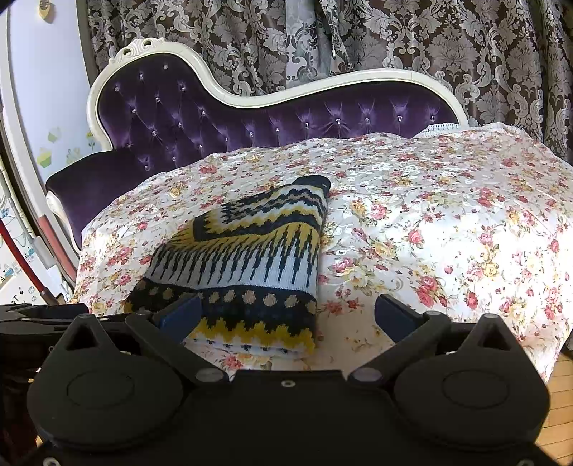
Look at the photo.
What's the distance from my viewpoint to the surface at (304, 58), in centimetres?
around 67.3 centimeters
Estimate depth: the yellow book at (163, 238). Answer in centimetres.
can't see any yellow book
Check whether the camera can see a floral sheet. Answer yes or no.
yes
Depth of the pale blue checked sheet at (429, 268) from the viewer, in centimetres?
not in view
